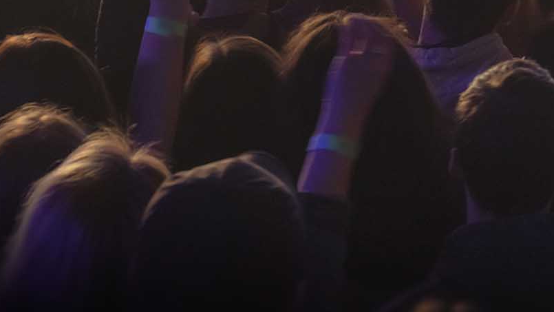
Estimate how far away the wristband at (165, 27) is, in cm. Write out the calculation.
Edges: (144, 23), (187, 30)
Actual size ≈ 6.8 cm
Apparent size = √((187 − 144)² + (30 − 23)²) = 44 px
Focal length ≈ 2220 px
Distance from the camera = focal length × actual size / apparent size = 2220 × 6.8 / 44 = 343.1 cm
